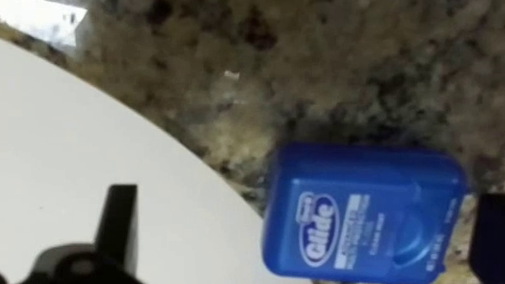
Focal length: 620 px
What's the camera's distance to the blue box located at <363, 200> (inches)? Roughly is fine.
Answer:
6
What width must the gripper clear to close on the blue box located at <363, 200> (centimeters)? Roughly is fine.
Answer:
5
